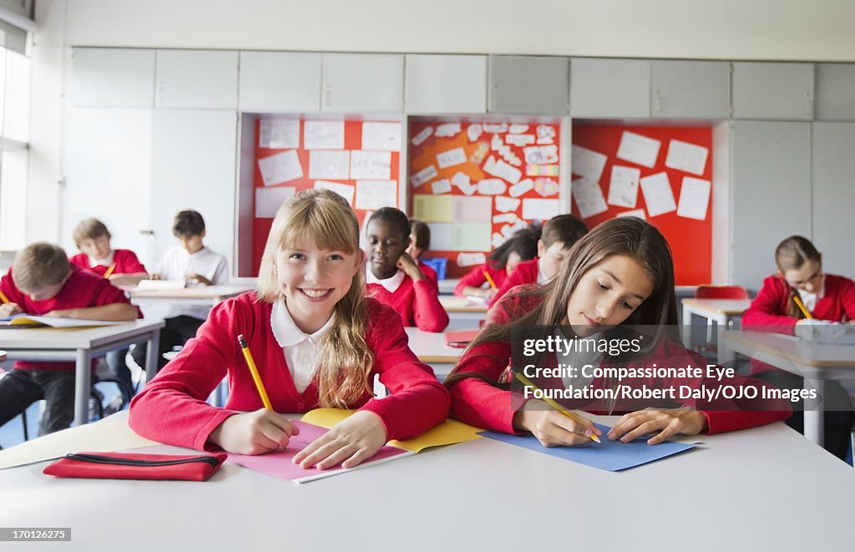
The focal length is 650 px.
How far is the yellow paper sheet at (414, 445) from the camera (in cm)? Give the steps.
Opposite edges: (302, 421), (479, 437)
Physical span ≈ 28.0 cm
Span in pixels = √((479 − 302)² + (437 − 421)²) = 178 px
Distance from the camera = focal length × physical span ÷ span in pixels = 650 × 28.0 ÷ 178 = 102.2 cm
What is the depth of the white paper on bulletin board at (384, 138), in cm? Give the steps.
Opposite edges: (361, 136), (402, 136)
Physical span ≈ 32.3 cm
Span in pixels = 402 − 361 = 41 px
Distance from the camera = focal length × physical span ÷ span in pixels = 650 × 32.3 ÷ 41 = 512.1 cm
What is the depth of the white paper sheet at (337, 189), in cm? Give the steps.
Opposite edges: (314, 181), (354, 199)
Physical span ≈ 34.7 cm
Span in pixels = √((354 − 314)² + (199 − 181)²) = 44 px
Distance from the camera = focal length × physical span ÷ span in pixels = 650 × 34.7 ÷ 44 = 512.6 cm
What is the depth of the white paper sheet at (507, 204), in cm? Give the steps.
Opposite edges: (494, 202), (520, 204)
Physical span ≈ 20.9 cm
Span in pixels = √((520 − 494)² + (204 − 202)²) = 26 px
Distance from the camera = focal length × physical span ÷ span in pixels = 650 × 20.9 ÷ 26 = 522.5 cm
